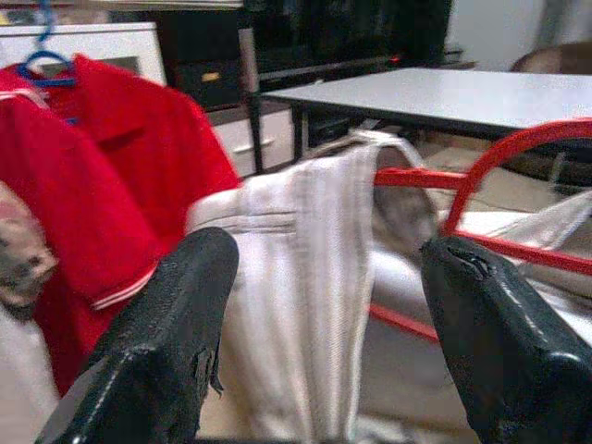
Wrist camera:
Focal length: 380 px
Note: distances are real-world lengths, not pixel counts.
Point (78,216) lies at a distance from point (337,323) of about 0.394m.
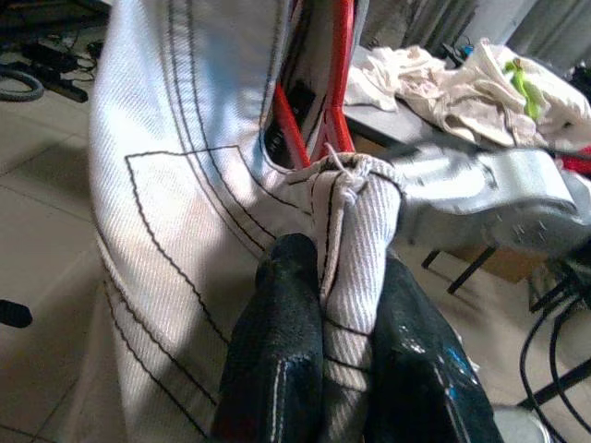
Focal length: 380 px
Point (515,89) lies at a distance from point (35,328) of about 1.174m.
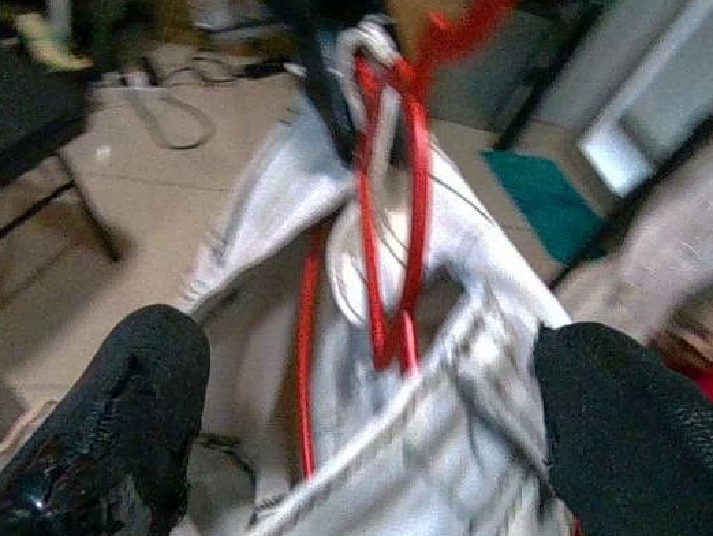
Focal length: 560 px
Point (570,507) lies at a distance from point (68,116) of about 0.908m.
